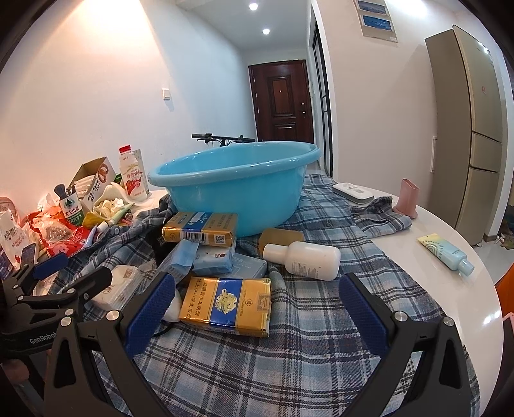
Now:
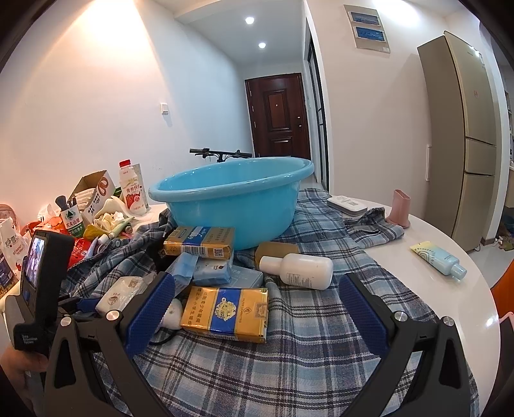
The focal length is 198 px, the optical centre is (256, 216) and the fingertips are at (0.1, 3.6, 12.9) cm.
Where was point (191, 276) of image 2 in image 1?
[190, 265]
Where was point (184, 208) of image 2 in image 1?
[185, 193]
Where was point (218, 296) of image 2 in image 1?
[218, 287]
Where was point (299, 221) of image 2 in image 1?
[304, 207]
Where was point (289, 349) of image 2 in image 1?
[294, 344]
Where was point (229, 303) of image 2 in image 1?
[230, 295]
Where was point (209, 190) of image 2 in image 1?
[211, 174]
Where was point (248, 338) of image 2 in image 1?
[249, 332]
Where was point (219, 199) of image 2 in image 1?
[221, 183]
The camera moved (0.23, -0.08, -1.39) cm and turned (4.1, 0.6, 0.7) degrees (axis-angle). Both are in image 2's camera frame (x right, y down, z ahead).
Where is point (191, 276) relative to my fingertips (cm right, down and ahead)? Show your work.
Same point in image 1: (190, 265)
Lens distortion: small
With the camera's turn undone = (190, 265) rotated by (-4.1, -0.6, -0.7) degrees = (187, 281)
Parallax in y = 281 − 276 = 5 px, too small to triangulate
Depth by eye ≈ 19.4 cm
Right of the camera ≈ -6.9 cm
Down from the camera ≈ 6.3 cm
Offset = (right, down, depth) − fingertips = (-6.9, 6.3, 19.4) − (0.1, 3.6, 12.9) = (-7.0, 2.7, 6.5) cm
Is that point where the fingertips would close? no
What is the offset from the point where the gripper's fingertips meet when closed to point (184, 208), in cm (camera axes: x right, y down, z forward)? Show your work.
Same point in image 1: (185, 193)
Lens distortion: small
With the camera's turn undone = (185, 193) rotated by (-4.1, -0.6, -0.7) degrees = (183, 208)
Parallax in x = 183 − 184 = -1 px, too small to triangulate
Depth by eye ≈ 25.8 cm
Right of the camera ≈ -9.9 cm
Down from the camera ≈ -1.0 cm
Offset = (right, down, depth) − fingertips = (-9.9, -1.0, 25.8) − (0.1, 3.6, 12.9) = (-10.0, -4.6, 12.9) cm
Is that point where the fingertips would close? no
